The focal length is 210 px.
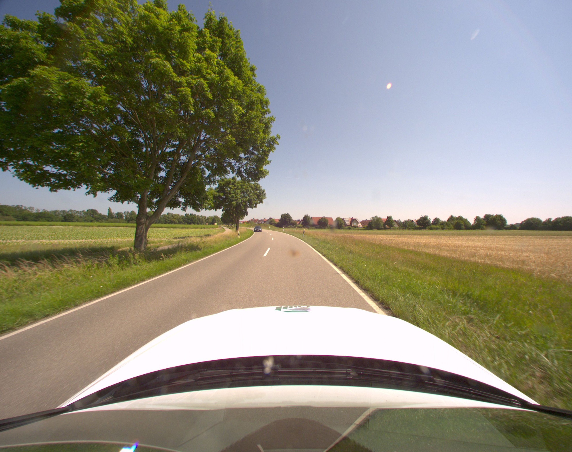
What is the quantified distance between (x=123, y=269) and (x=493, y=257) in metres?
19.2

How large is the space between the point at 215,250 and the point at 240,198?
84.7 feet

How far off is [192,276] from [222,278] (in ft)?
3.50

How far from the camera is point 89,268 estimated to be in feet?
24.9

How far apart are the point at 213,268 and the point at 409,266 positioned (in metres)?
7.27

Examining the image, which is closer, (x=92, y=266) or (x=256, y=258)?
(x=92, y=266)

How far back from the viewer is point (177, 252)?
11899 millimetres

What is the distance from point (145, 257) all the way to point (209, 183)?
23.5 ft

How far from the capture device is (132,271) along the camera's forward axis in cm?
698

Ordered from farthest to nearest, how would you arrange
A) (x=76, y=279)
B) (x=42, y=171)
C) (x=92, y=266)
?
1. (x=42, y=171)
2. (x=92, y=266)
3. (x=76, y=279)

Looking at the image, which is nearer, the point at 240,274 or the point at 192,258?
the point at 240,274

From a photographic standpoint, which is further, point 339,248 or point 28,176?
point 339,248

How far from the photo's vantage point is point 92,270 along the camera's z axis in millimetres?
6891

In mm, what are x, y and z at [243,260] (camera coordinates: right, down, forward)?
(-2108, 1577, 9683)

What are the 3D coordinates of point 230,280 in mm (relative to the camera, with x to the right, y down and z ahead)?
(-1647, 1531, 5916)

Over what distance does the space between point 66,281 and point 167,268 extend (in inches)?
99.9

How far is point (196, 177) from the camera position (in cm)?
1262

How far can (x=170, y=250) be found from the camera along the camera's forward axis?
13.1 meters

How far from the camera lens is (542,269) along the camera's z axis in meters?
8.95

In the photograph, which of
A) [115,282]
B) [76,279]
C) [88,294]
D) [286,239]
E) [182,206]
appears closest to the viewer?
[88,294]

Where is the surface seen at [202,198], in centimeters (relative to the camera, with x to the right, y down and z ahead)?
(-673, -196, 1642)

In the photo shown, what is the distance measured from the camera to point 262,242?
65.5 ft

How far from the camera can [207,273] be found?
23.0 ft
